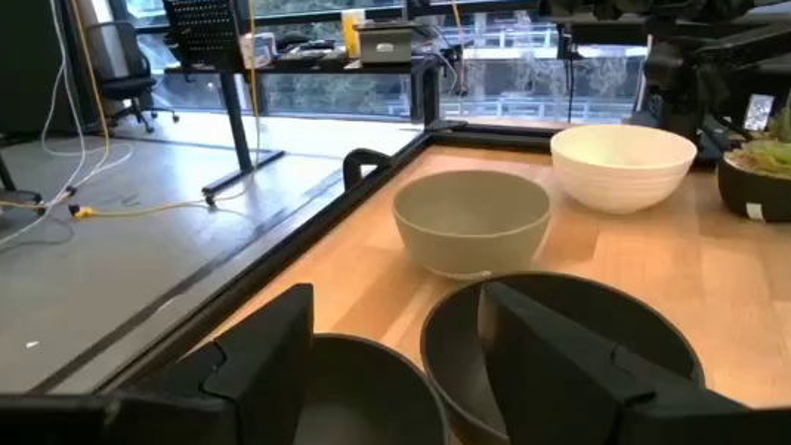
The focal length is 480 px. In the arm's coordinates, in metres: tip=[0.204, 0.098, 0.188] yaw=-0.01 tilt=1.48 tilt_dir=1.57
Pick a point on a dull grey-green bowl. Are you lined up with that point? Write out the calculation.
Dull grey-green bowl: at (472, 215)
Spot straight below the gripper: below the image
Gap right in the image ~ 0.100 m
Gap up in the image ~ 0.384 m
Image right, in the arm's axes = (cos(yaw), sin(yaw)) = (cos(-0.01), sin(-0.01)) = (1.000, -0.010)
Image up, in the arm's axes = (-sin(yaw), cos(yaw)) = (0.010, 1.000)
Move = gap right * image right + gap up * image up = 0.100 * (1.000, -0.010) + 0.384 * (0.010, 1.000) = (0.104, 0.383) m
Goal = tip + move = (0.204, 0.098) + (0.104, 0.383) = (0.308, 0.481) m
Distance to move = sqrt(0.104**2 + 0.383**2) = 0.397 m
Lined up (within 0.02 m)? 0.397 >= 0.02, so no
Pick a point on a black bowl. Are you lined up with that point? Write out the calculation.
Black bowl: at (586, 300)
Spot straight below the gripper: below the image
Gap right in the image ~ 0.142 m
Gap up in the image ~ 0.197 m
Image right, in the arm's axes = (cos(yaw), sin(yaw)) = (cos(-0.01), sin(-0.01)) = (1.000, -0.010)
Image up, in the arm's axes = (-sin(yaw), cos(yaw)) = (0.010, 1.000)
Move = gap right * image right + gap up * image up = 0.142 * (1.000, -0.010) + 0.197 * (0.010, 1.000) = (0.144, 0.196) m
Goal = tip + move = (0.204, 0.098) + (0.144, 0.196) = (0.348, 0.294) m
Distance to move = sqrt(0.144**2 + 0.196**2) = 0.243 m
Lined up (within 0.02 m)? 0.243 >= 0.02, so no
